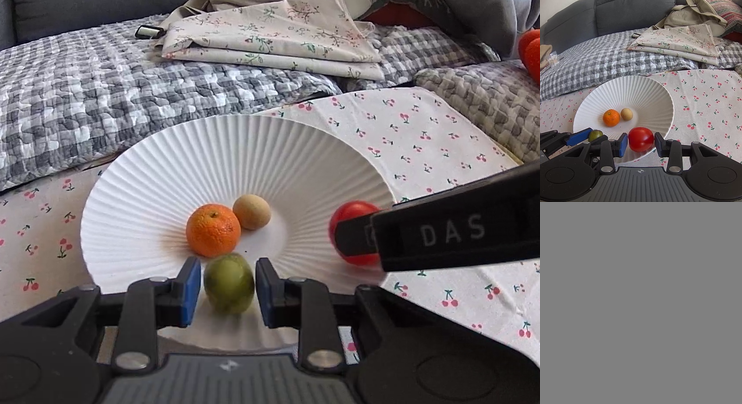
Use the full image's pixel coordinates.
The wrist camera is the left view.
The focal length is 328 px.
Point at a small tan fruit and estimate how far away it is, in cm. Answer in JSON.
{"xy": [251, 211], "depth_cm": 23.0}
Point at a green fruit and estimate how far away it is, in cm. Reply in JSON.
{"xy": [228, 283], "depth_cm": 13.8}
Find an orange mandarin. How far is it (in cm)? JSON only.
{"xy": [213, 229], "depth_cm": 20.8}
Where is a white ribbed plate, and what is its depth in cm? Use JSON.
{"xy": [189, 165], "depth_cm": 27.0}
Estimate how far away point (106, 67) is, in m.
0.380
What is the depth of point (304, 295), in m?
0.093
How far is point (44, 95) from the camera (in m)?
0.322
